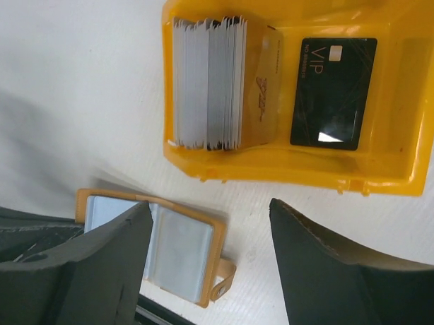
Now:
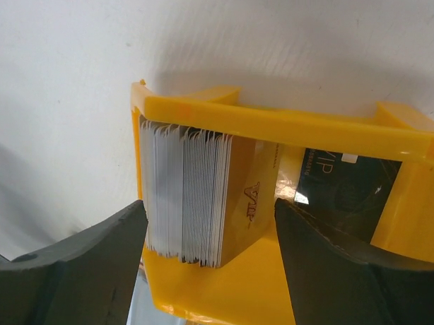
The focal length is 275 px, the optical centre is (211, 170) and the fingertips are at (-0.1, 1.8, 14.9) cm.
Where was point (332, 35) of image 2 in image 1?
out of view
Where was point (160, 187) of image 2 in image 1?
[189, 80]
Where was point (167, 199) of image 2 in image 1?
[195, 91]
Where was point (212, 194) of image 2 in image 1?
[232, 76]
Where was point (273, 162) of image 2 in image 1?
[276, 66]
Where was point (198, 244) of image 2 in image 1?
[222, 126]
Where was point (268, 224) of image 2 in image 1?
[275, 131]
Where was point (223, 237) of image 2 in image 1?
[242, 116]
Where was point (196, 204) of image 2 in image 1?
[219, 89]
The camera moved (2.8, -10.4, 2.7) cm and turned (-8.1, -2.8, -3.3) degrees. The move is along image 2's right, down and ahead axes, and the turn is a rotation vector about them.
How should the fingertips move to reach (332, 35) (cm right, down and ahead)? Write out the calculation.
Same point in image 1: out of view, so can't triangulate
Depth by eye ≈ 14.7 cm
Right of the camera ≈ 6.6 cm
Down from the camera ≈ -7.3 cm
From the fingertips = (right, down, depth) − fingertips = (6.6, -7.3, 14.7) − (-0.1, 1.8, 14.9) = (6.7, -9.1, -0.2) cm
Between the fingers? no
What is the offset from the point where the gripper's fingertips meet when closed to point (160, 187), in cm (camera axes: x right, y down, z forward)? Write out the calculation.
Same point in image 1: (189, 80)
Lens distortion: small
Without the rotation = (189, 80) rotated by (8.1, 2.8, 3.3) degrees = (208, 34)
Shift in y = 34 − 187 = -153 px
Pixels from centre = 34 − 170 = -136 px
Depth = (focal length × move down − pixels from centre × move ahead) ÷ shift = (275 × (-10.4) − (-136) × 2.7) ÷ (-153) = (-2860 − (-367.2)) ÷ (-153) = -2492.8 ÷ (-153) = 16.3 cm
Right of the camera = (x − centre x) × depth ÷ focal length = (160 − 211) × 16.3 ÷ 275 = -3.0 cm
Down from the camera = (y − centre y) × depth ÷ focal length = (187 − 170) × 16.3 ÷ 275 = 1.0 cm
From the fingertips = (right, down, depth) − fingertips = (-3.0, 1.0, 16.3) − (-0.1, 1.8, 14.9) = (-2.9, -0.8, 1.4) cm
Between the fingers? maybe
